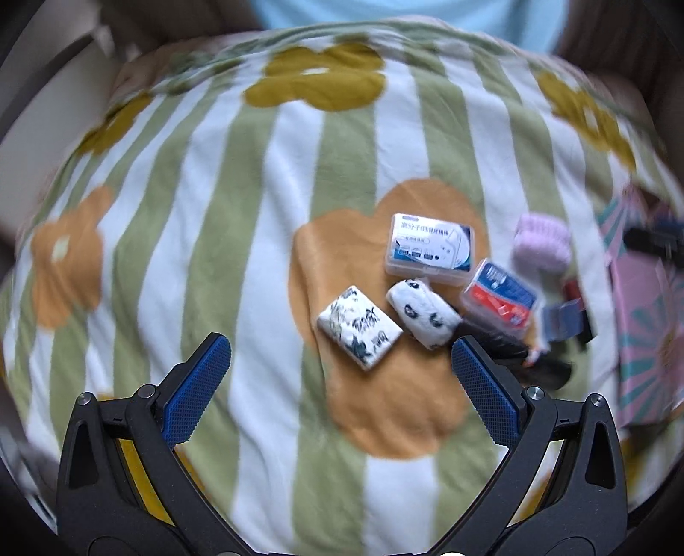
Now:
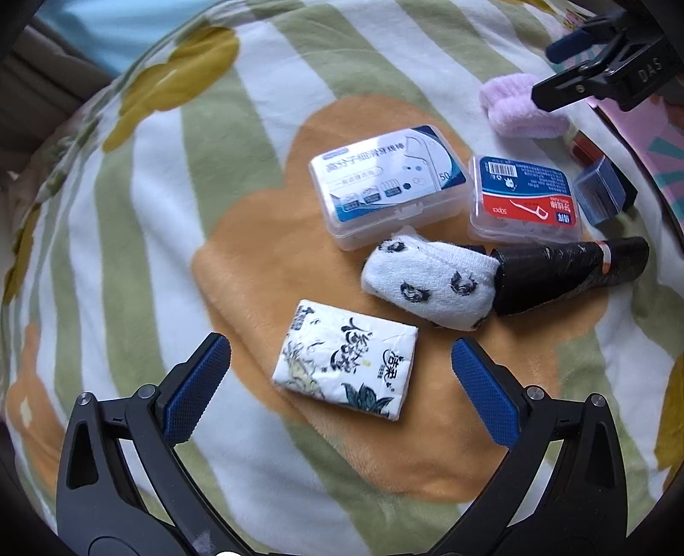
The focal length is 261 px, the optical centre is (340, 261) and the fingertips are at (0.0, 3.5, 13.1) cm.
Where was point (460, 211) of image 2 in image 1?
[460, 285]
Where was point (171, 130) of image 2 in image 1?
[311, 127]
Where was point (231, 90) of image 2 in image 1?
[365, 124]
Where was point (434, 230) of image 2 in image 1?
[439, 288]
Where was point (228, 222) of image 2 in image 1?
[327, 218]
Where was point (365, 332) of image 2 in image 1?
[376, 317]
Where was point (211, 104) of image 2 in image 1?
[347, 127]
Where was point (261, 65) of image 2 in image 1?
[393, 116]
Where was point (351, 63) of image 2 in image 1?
[451, 151]
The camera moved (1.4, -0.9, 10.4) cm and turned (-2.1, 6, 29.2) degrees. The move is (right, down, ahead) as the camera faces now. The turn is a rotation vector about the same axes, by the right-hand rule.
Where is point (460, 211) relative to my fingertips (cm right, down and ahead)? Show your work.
Same point in image 1: (460, 285)
Lens distortion: small
Without the rotation = (460, 285) rotated by (2.1, -6, -29.2) degrees = (424, 223)
Disparity in x = 424 - 460 = -36 px
Pixels from centre = 424 - 340 = 84 px
Depth = (focal length * move right - pixels from centre * move ahead) / disparity = (261 * 1.4 - 84 * 10.4) / (-36) = (365.4 - 873.6) / (-36) = -508.2 / (-36) = 14.1 cm
Right of the camera: about 7.1 cm
Down from the camera: about -3.0 cm
Offset = (right, down, depth) - fingertips = (7.1, -3.0, 14.1) - (0.0, 3.5, 13.1) = (7.1, -6.5, 1.0) cm
Between the fingers? no
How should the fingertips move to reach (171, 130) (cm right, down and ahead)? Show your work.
Same point in image 1: (311, 127)
Lens distortion: too large to triangulate
Depth: about 20.0 cm
Right of the camera: about -17.4 cm
Down from the camera: about -13.5 cm
Offset = (right, down, depth) - fingertips = (-17.4, -13.5, 20.0) - (0.0, 3.5, 13.1) = (-17.4, -17.0, 6.9) cm
Between the fingers? no
